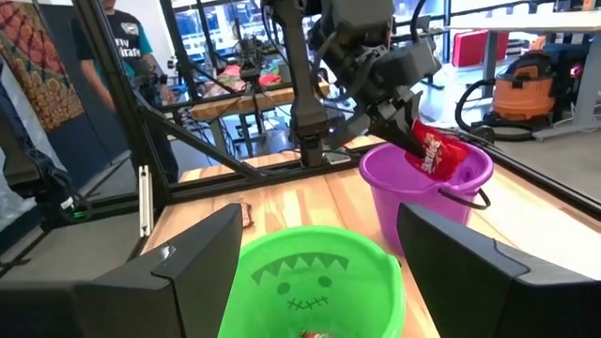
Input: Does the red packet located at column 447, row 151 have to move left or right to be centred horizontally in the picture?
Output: left
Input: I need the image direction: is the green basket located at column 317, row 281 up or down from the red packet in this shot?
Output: down
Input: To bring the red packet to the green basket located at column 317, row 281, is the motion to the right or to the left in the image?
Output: left
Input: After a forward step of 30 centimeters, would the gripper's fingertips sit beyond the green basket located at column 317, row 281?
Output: yes
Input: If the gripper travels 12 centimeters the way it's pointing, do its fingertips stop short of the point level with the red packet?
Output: yes
